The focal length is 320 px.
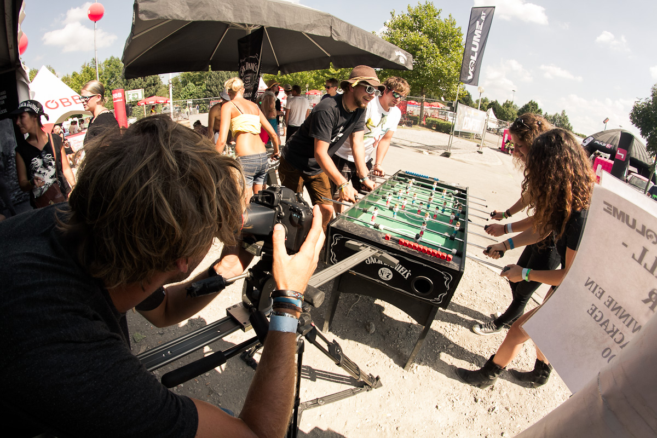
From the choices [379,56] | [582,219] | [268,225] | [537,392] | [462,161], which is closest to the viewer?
[268,225]

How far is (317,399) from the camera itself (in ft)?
6.10

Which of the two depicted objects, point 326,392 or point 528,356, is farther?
point 528,356

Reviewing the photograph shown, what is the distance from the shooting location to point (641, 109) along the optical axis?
25141 millimetres

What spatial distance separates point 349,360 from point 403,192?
200 cm

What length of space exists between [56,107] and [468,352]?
218 inches

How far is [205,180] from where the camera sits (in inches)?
32.1

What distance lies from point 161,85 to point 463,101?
45.1m

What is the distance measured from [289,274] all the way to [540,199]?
173 cm

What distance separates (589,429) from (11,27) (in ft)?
11.7

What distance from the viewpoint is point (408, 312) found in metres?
2.21

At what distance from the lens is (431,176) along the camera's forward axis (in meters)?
8.03

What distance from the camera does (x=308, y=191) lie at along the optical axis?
11.3ft

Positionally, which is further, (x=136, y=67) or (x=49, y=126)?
(x=136, y=67)

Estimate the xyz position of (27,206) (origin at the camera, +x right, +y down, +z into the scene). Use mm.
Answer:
(-2872, -117, 3049)

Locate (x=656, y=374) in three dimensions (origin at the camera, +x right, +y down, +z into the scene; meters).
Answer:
(0.57, 0.27, 0.56)

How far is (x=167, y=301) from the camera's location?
51.1 inches

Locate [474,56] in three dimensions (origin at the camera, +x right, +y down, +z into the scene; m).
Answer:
(5.77, -6.42, 12.66)

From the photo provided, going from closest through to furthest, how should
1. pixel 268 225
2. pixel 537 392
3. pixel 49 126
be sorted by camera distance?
pixel 268 225, pixel 537 392, pixel 49 126

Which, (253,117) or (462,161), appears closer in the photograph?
(253,117)

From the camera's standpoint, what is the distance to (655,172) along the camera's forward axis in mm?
9109

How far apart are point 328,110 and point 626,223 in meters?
2.48

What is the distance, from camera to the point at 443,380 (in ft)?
7.57
